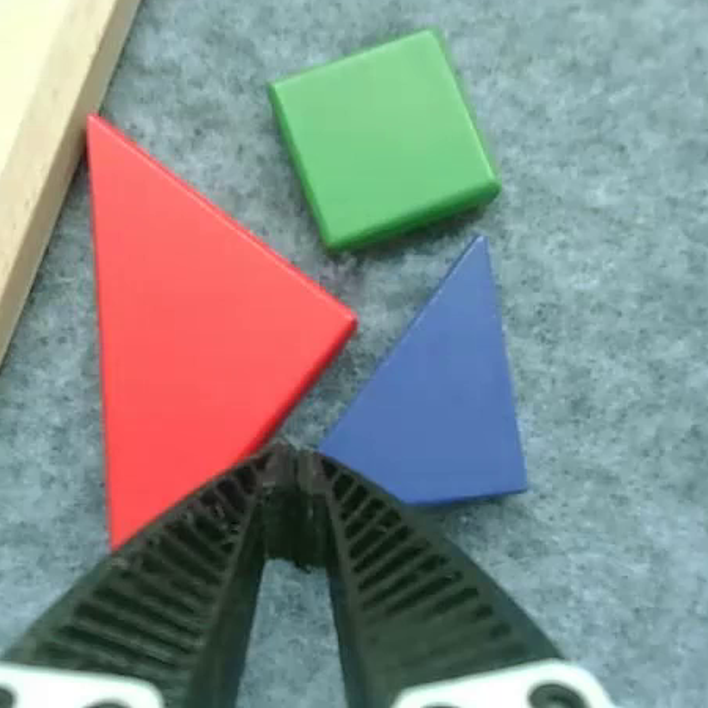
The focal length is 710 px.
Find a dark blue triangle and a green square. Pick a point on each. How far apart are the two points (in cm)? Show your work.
Dark blue triangle: at (439, 386), depth ≈ 12.6 cm
Green square: at (381, 137), depth ≈ 13.3 cm
Offset across the image ≈ 4.7 cm
Depth offset = 13.3 − 12.6 = 0.7 cm
Distance = √(offset across the image² + depth offset²) = √(4.7² + 0.7²) = 4.8 cm
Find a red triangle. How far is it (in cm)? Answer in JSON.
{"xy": [188, 332], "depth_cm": 13.0}
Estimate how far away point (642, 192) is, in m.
0.138
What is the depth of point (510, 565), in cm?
13.0
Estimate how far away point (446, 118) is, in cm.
13.3
